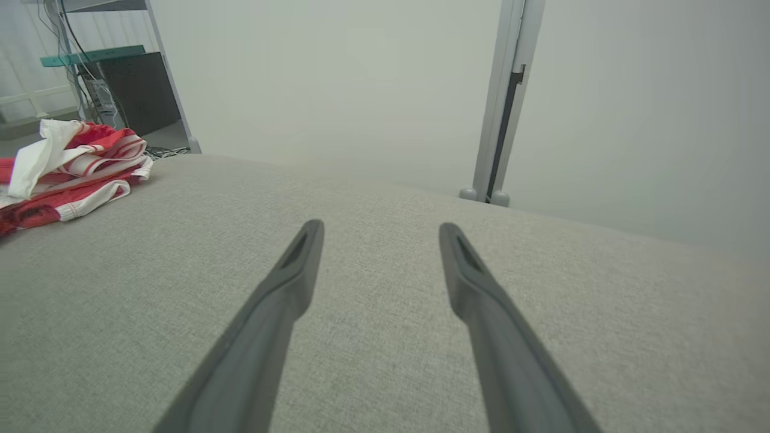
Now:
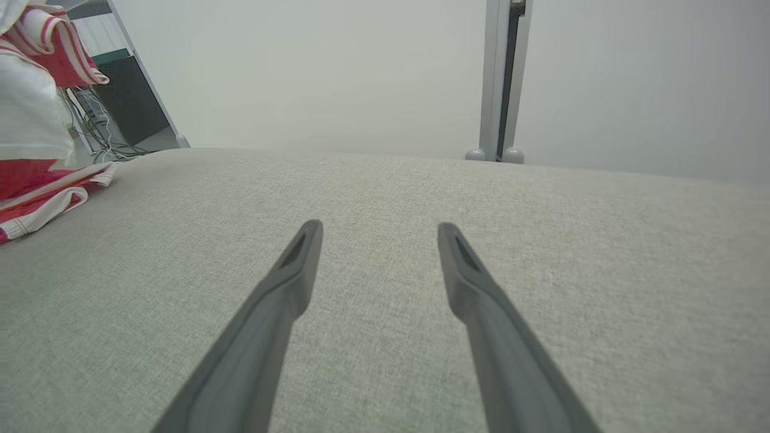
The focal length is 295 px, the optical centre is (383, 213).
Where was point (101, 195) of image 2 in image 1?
[138, 191]
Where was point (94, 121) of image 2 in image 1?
[99, 110]
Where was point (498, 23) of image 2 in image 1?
[500, 87]
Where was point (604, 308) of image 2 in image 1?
[559, 319]
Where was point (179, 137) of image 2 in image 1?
[191, 139]
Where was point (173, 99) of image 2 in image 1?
[193, 104]
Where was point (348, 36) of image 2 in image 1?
[370, 77]
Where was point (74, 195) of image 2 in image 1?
[119, 187]
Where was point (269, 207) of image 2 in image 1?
[304, 220]
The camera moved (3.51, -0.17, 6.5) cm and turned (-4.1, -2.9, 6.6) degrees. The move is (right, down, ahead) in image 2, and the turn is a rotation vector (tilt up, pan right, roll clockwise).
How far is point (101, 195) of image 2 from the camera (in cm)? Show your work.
Match in image 1: (138, 191)
Lens distortion: too large to triangulate
Estimated depth ≈ 37.4 cm
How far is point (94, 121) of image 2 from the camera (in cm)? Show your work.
Match in image 1: (99, 110)
Lens distortion: too large to triangulate
Estimated depth ≈ 173.4 cm
